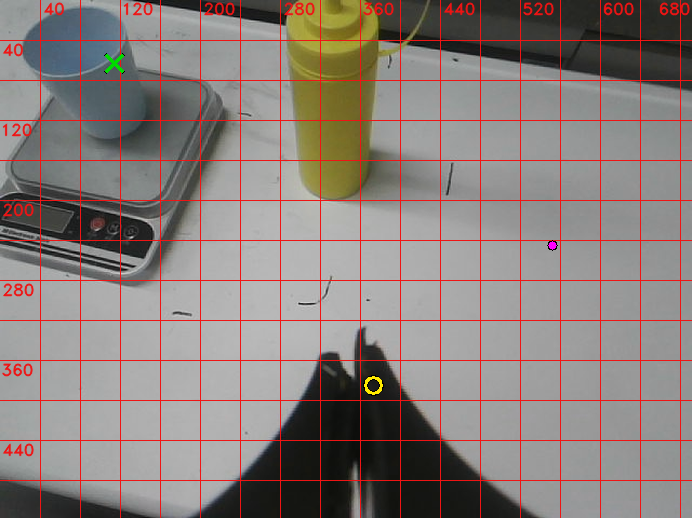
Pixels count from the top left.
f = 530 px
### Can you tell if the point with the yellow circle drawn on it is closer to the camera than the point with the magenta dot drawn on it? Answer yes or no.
yes

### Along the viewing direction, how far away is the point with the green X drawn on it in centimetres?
39.0 centimeters

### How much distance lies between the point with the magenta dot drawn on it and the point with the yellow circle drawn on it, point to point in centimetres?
40.0 centimeters

